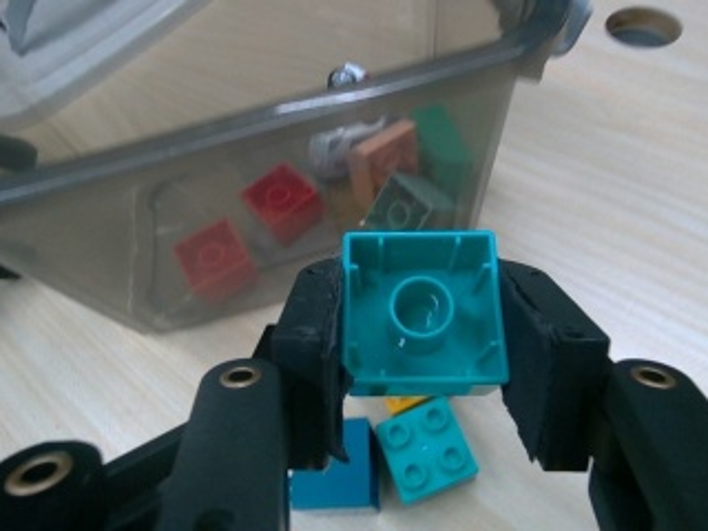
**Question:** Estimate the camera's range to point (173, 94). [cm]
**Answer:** 36.7 centimeters

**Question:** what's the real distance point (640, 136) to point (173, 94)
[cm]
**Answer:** 32.3 centimeters

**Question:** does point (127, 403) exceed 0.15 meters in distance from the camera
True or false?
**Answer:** true

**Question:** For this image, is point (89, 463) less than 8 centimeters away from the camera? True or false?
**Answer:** true

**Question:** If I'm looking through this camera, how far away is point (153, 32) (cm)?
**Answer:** 41.2 centimeters

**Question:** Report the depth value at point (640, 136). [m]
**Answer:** 0.276 meters

